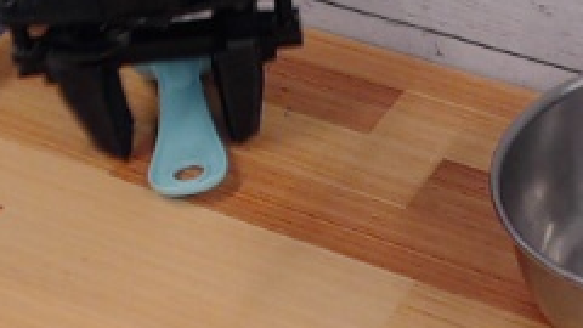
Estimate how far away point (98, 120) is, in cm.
53.2
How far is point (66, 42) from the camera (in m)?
0.511
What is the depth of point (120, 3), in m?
0.492
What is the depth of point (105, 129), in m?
0.537
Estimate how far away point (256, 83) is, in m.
0.522
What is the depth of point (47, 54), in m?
0.509
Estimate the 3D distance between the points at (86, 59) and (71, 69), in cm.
0.6
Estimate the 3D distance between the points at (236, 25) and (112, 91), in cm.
6.4
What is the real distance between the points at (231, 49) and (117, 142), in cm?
6.6
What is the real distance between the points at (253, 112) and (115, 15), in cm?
6.4
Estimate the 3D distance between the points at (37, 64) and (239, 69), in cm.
7.1
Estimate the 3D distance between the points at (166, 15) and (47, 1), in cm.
4.3
